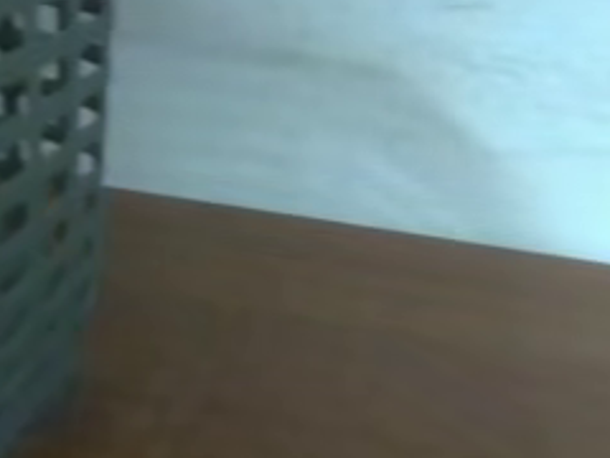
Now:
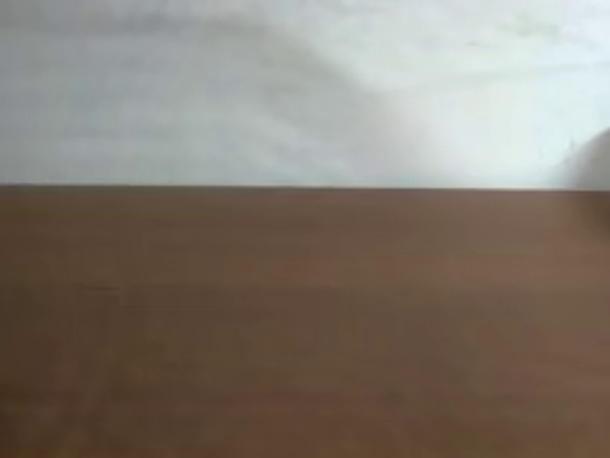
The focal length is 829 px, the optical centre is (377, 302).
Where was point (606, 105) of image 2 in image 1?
out of view
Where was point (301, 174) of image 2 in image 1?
[407, 220]
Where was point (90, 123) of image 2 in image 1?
[214, 143]
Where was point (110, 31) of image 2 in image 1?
[248, 60]
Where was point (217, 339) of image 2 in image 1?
[310, 371]
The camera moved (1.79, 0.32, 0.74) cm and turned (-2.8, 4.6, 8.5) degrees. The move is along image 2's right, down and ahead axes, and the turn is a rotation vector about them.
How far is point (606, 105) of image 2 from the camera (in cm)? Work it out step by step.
Same point in image 1: out of view, so can't triangulate
Depth by eye ≈ 59.9 cm
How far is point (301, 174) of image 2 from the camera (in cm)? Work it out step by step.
Same point in image 1: (407, 220)
Lens distortion: small
Corrected for the turn = (407, 220) rotated by (2.8, -4.6, -8.5) degrees = (325, 180)
Shift in x = 325 − 301 = 24 px
Pixels from centre = 325 − 377 = -52 px
Depth = (focal length × move right − pixels from centre × move ahead) / shift = (829 × 1.79 − (-52) × 0.74) / 24 = (1483.91 − (-38.48)) / 24 = 1522.39 / 24 = 63.4 cm
